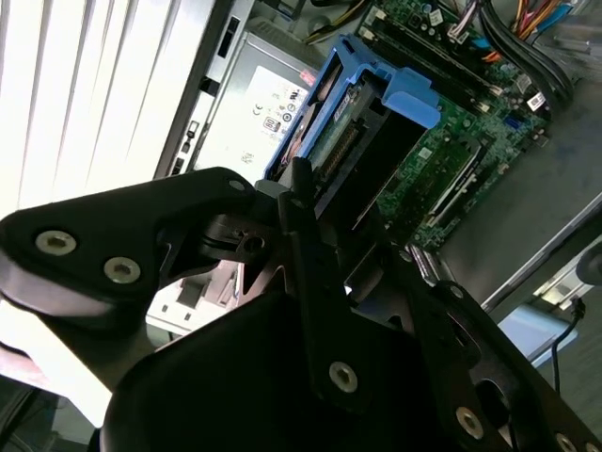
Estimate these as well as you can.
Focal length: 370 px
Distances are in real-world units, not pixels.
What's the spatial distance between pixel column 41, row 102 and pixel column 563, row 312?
0.807 meters.
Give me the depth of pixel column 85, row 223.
0.074 meters.
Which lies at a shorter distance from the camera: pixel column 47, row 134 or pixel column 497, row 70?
Pixel column 497, row 70.
